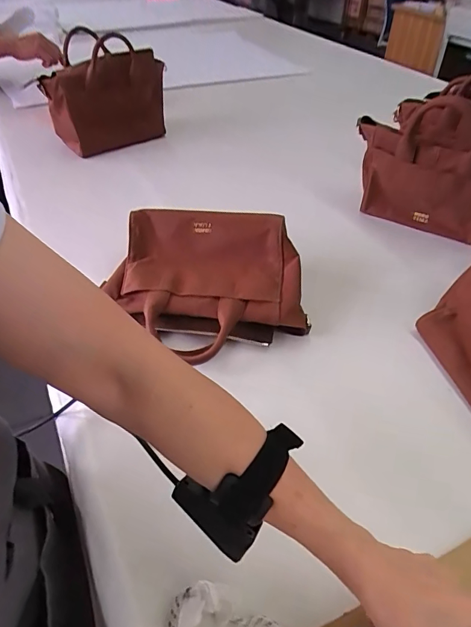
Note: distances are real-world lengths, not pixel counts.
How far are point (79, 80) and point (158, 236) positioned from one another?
0.614 meters

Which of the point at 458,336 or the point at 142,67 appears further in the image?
the point at 142,67

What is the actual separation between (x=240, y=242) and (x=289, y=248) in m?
0.071

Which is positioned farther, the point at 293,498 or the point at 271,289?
the point at 271,289

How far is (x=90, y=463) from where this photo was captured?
463 millimetres

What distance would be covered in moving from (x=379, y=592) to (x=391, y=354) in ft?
1.204

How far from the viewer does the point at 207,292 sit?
2.011 ft

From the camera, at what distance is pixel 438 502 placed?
1.436 ft

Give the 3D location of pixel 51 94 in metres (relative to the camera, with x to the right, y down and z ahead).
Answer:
(-0.415, -0.493, 0.968)

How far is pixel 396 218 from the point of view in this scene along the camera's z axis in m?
0.858

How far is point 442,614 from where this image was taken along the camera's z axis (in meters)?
0.285

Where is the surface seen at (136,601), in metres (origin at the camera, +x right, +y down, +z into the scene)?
(-0.086, 0.250, 0.373)

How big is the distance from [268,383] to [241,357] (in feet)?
0.173

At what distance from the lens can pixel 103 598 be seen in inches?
14.96

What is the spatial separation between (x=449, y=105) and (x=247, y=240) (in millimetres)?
461

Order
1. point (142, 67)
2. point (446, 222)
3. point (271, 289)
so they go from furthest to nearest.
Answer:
1. point (142, 67)
2. point (446, 222)
3. point (271, 289)

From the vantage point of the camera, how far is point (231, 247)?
62.7cm

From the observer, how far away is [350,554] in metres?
0.275

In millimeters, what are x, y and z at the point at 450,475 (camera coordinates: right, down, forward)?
(228, 172, 456)

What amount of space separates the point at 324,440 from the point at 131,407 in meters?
0.296

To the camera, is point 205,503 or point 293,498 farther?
point 205,503

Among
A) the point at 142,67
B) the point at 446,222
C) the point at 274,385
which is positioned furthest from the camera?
the point at 142,67

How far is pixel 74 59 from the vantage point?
1048 mm
